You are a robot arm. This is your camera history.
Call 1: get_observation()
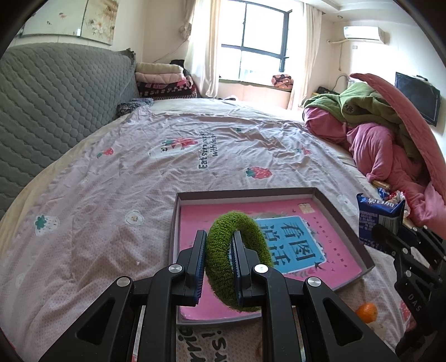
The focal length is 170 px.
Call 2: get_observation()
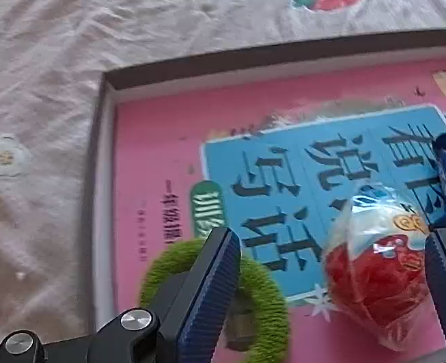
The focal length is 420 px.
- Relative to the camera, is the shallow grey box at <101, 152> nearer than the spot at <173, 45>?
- yes
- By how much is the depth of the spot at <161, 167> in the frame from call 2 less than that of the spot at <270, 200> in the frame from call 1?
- 0.081 m
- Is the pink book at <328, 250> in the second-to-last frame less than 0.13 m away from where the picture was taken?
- no
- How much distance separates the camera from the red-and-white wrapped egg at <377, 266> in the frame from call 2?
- 0.157 m
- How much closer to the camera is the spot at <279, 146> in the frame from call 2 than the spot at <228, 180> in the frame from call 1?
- 0.140 m
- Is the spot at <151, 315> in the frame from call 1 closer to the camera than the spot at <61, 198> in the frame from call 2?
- yes
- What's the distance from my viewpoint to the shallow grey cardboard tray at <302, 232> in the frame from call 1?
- 0.281 m
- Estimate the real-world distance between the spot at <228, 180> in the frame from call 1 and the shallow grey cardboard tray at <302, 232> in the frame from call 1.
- 0.207 m
